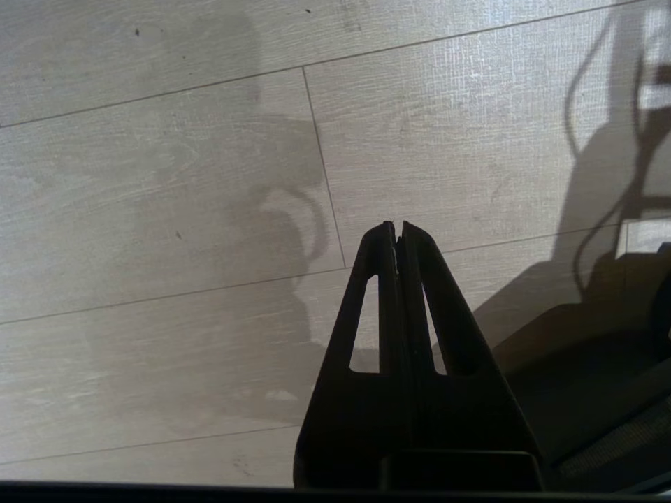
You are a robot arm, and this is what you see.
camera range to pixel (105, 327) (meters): 0.520
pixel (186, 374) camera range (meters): 0.541
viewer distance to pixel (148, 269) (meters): 0.487
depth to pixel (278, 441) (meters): 0.576
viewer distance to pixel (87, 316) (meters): 0.515
